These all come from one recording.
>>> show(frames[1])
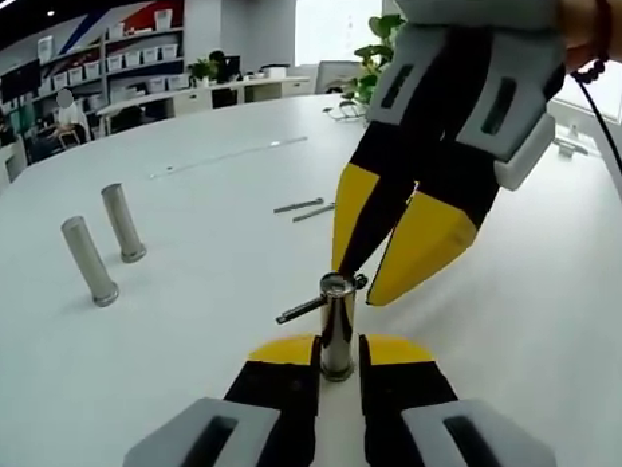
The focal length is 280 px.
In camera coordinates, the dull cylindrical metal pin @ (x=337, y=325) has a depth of 0.3ft.
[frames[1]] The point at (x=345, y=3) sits 8.6ft from the camera.
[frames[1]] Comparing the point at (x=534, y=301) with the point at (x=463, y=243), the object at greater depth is the point at (x=534, y=301).
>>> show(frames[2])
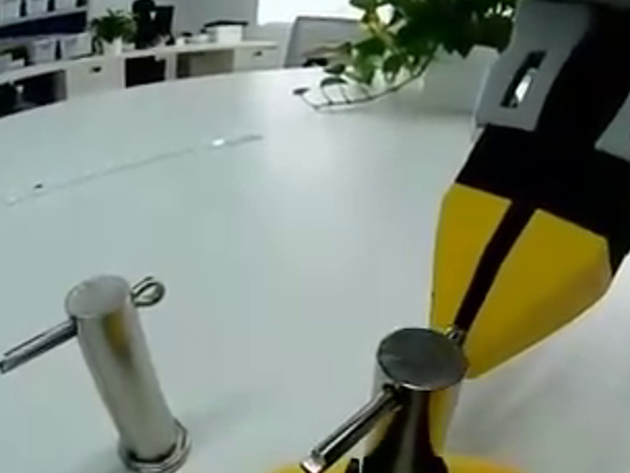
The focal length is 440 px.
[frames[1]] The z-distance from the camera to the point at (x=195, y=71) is 8.9ft.
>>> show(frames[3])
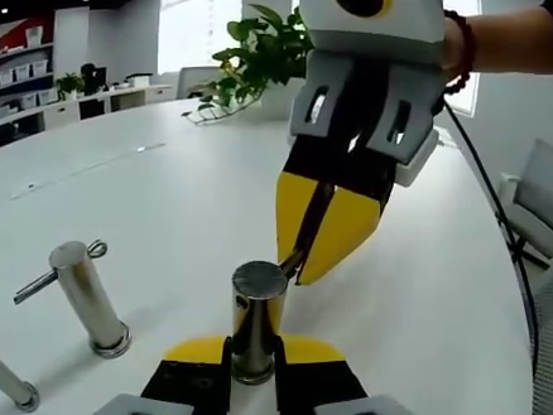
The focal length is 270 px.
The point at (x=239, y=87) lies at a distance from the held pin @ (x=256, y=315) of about 2.2ft.
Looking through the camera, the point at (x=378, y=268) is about 0.7ft away.
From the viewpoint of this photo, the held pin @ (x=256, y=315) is 0.3ft away.
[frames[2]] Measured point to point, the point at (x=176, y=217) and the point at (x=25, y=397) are 0.6ft apart.
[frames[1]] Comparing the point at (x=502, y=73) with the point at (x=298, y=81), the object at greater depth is the point at (x=298, y=81).
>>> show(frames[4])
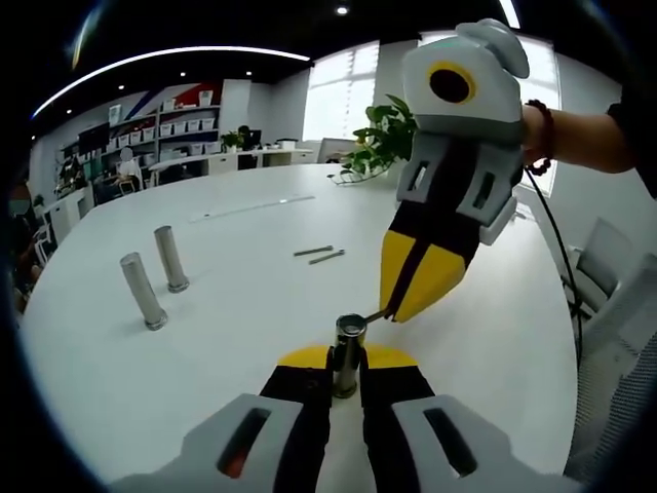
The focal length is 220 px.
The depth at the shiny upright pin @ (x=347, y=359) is 0.3ft.
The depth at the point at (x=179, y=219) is 1.1ft.
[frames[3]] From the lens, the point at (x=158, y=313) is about 0.5ft away.
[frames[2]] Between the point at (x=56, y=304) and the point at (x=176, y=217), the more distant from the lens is the point at (x=176, y=217).
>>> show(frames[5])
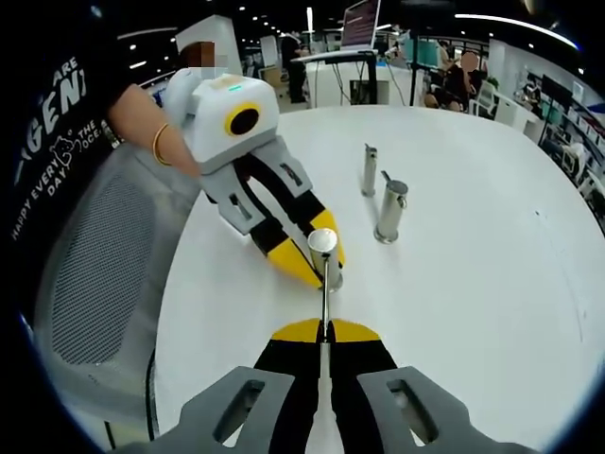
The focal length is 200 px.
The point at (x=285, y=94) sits 11.9ft from the camera.
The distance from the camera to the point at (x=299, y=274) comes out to 0.5ft.
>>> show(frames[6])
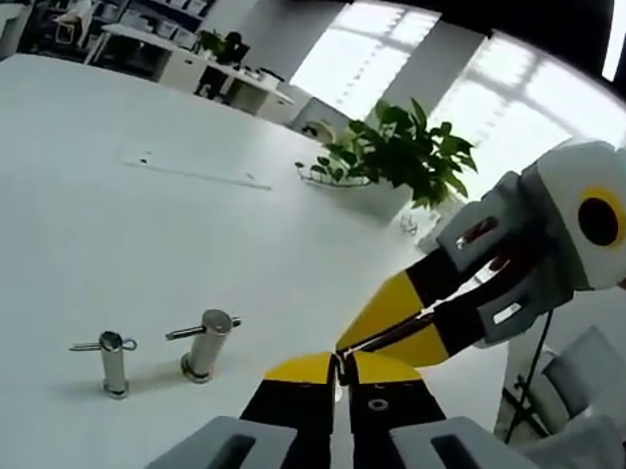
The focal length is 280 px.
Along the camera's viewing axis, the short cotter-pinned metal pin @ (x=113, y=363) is 0.4ft out.
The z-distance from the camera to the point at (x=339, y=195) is 2.5ft.
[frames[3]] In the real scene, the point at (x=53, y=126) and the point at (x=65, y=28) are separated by 10.4ft, point to point.
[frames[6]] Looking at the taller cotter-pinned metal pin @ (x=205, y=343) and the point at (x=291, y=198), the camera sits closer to the taller cotter-pinned metal pin @ (x=205, y=343).
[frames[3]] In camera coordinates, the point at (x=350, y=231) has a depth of 0.4ft.
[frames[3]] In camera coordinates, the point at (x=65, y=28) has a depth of 9.4ft.
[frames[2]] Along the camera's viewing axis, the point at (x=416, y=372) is 0.3ft out.
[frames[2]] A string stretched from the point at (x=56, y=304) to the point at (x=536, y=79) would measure 0.8ft.
